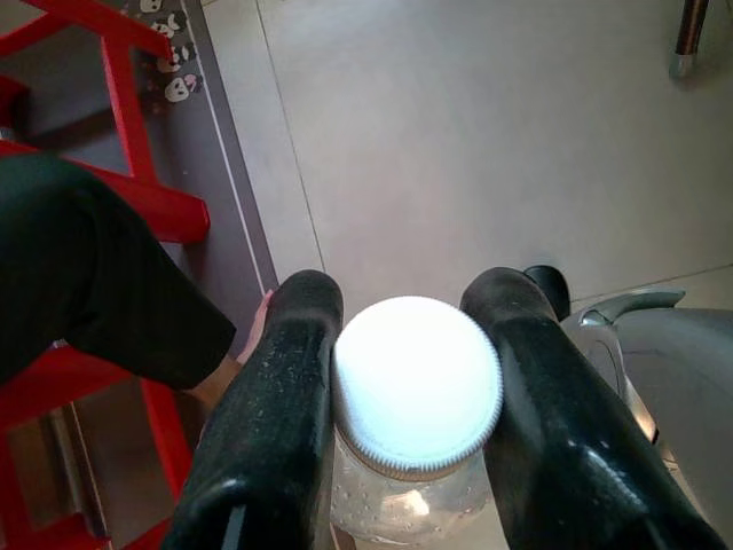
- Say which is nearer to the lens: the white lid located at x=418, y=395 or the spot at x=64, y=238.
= white lid located at x=418, y=395
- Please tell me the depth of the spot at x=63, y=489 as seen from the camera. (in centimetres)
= 86.0
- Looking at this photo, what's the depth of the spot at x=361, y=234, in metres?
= 0.679
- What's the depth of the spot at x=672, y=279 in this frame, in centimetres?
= 58.8
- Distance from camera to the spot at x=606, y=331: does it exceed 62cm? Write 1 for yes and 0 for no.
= 0
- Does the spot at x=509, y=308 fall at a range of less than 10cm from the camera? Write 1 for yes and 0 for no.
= 1
